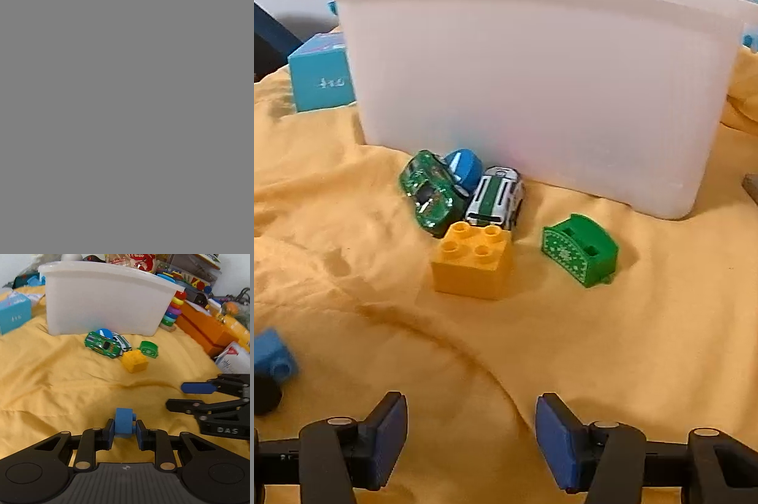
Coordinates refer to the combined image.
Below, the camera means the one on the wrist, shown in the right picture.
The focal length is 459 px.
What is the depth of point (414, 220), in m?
0.268
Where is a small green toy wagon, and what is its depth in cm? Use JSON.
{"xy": [579, 252], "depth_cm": 21.9}
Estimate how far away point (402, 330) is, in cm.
20.6
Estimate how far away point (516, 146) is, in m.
0.275
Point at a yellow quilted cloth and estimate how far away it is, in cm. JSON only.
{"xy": [661, 350], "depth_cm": 18.9}
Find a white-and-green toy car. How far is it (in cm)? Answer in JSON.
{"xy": [496, 196], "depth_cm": 24.7}
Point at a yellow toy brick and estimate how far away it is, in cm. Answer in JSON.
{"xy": [471, 258], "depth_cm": 21.4}
